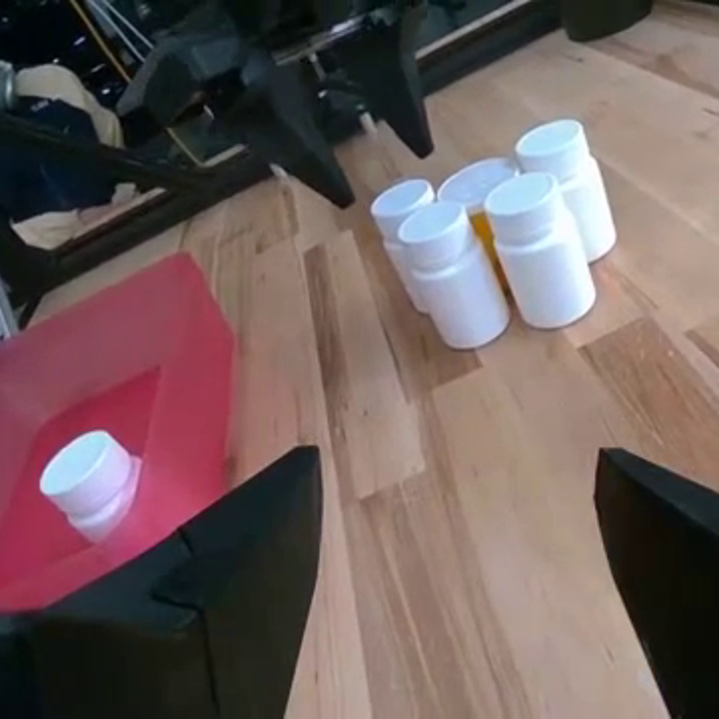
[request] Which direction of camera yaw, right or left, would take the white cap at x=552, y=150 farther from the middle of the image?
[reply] left
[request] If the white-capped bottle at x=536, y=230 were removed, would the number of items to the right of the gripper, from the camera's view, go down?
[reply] yes
